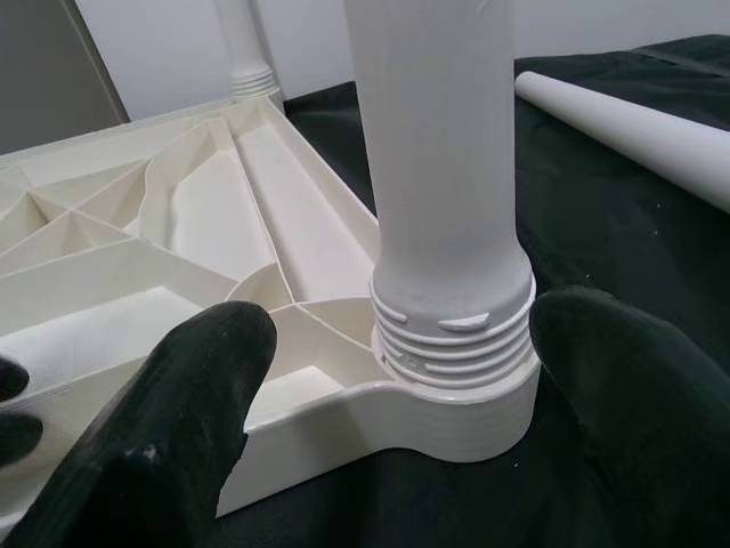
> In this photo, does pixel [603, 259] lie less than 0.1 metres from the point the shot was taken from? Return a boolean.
false
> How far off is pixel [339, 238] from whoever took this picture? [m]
0.257 metres
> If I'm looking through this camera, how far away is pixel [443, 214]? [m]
0.107 metres
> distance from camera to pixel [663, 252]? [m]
0.196 metres
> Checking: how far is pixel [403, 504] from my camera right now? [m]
0.131 metres
